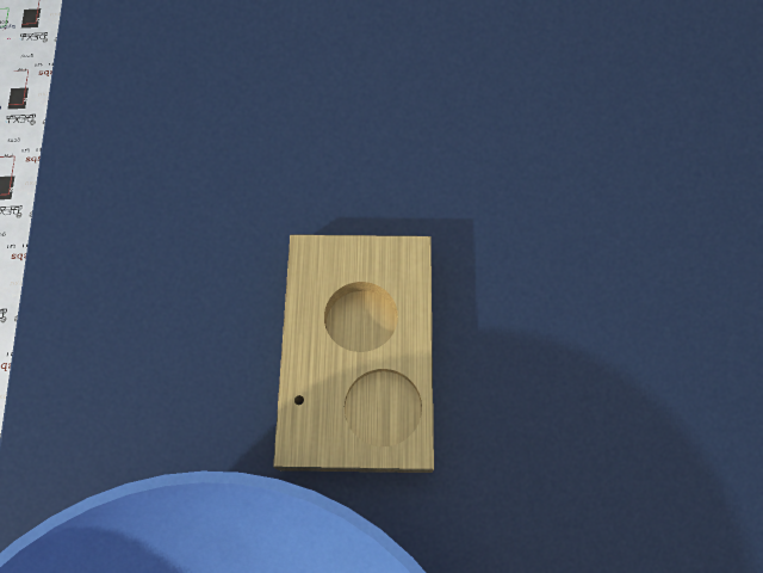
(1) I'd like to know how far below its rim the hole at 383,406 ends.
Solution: 0.5 cm
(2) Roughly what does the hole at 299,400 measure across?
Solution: 0.5 cm
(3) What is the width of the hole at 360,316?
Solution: 3.6 cm
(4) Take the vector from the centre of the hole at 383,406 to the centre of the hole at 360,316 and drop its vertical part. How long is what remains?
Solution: 4.5 cm
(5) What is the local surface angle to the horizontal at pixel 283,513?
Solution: 61 deg
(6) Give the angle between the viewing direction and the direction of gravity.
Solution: 21 deg
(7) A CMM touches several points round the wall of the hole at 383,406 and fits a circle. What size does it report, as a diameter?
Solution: 3.6 cm
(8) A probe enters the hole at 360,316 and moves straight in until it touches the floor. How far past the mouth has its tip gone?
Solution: 1.3 cm
